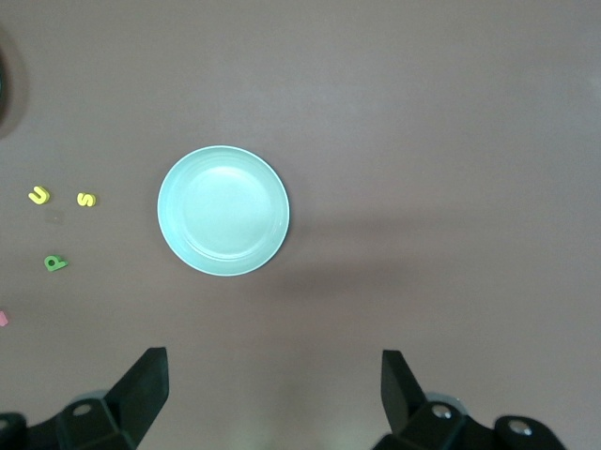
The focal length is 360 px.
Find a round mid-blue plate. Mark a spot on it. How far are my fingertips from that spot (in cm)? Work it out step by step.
Where the fingertips would meet: at (278, 358), depth ~ 16.4 cm
Round mid-blue plate: at (223, 206), depth ~ 56.5 cm
Ahead = object depth - fingertip depth = 56.5 - 16.4 = 40.1 cm
Right of the fingertips ~ -11.2 cm
Down from the fingertips ~ -9.0 cm
Distance = sqrt(ahead**2 + right**2 + down**2) = sqrt(40.1**2 + (-11.2)**2 + (-9.0)**2) = 42.6 cm
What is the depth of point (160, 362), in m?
0.141
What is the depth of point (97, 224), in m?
0.581
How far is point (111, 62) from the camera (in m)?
0.534
